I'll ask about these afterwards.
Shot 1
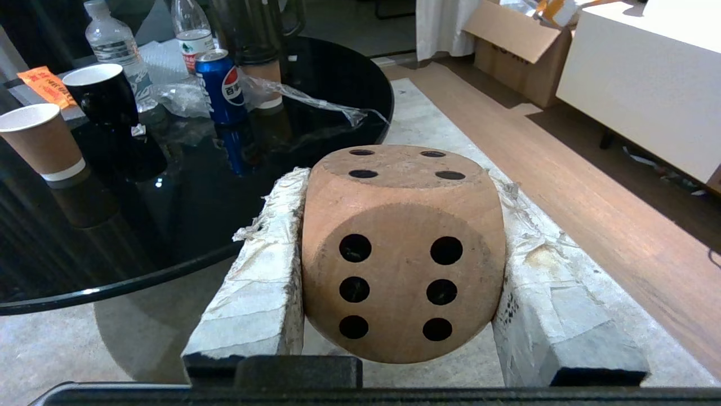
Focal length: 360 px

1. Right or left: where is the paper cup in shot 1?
Left
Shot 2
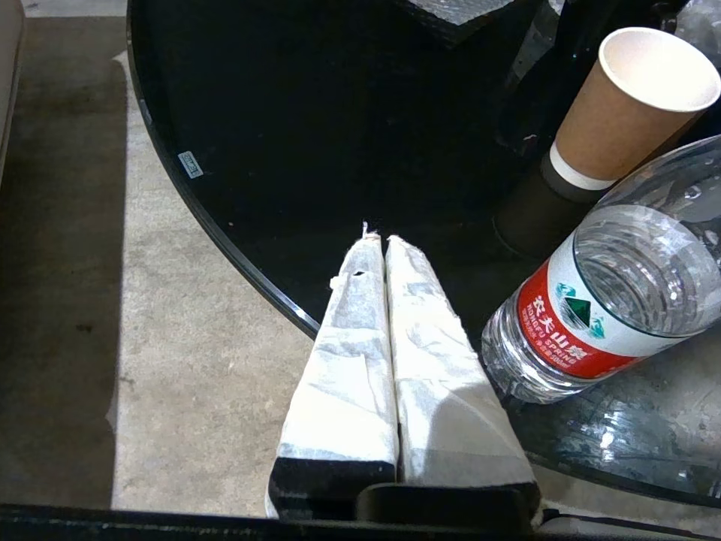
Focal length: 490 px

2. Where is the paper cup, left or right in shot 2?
Right
